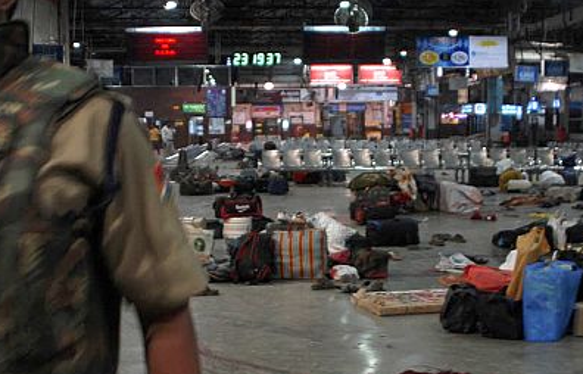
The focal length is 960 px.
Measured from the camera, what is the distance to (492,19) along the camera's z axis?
155ft

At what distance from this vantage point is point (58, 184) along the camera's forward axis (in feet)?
4.51

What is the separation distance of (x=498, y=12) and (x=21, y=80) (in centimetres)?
4719

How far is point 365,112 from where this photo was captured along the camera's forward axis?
6043 cm

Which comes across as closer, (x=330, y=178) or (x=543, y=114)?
(x=330, y=178)

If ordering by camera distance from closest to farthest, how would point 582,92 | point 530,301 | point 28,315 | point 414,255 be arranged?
point 28,315 < point 530,301 < point 414,255 < point 582,92

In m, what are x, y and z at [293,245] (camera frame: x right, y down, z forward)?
(0.02, 0.62, 10.26)

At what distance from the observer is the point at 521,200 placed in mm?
18732

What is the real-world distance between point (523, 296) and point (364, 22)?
20.6 meters

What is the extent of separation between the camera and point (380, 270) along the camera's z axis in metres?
10.3

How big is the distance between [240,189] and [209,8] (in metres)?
7.67

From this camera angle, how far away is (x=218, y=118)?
52.4 metres

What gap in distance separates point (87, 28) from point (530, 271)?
43.0 meters

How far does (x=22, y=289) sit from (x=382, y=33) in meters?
32.0

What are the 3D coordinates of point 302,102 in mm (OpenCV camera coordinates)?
(660, -5061, 58116)

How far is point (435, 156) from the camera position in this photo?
978 inches

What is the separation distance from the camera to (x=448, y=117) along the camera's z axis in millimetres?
65341

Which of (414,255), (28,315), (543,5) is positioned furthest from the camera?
(543,5)

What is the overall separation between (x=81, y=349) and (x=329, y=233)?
1048cm

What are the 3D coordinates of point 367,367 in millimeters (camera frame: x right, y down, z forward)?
(517, 1229, 6519)

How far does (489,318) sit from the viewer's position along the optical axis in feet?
24.3

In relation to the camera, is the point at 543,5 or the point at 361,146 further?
the point at 543,5
